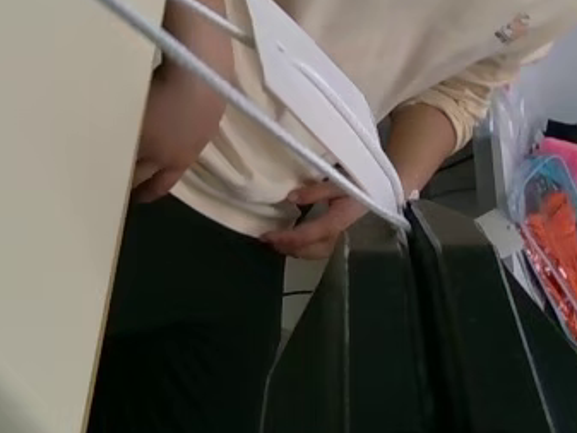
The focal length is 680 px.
Depth of the point at (473, 100) from the viewer? Round it. Write numbers in words. seventy-nine centimetres
Depth of the point at (434, 47) from the viewer? Round it. Write numbers in words. sixty-eight centimetres
Depth of the point at (355, 257) from the viewer? Round it. Write numbers in words. eight centimetres
Depth of the point at (442, 130) from the viewer? Round it. Write numbers in words. seventy-nine centimetres
Depth of the point at (449, 259) from the viewer? Round it. Write numbers in words. seven centimetres
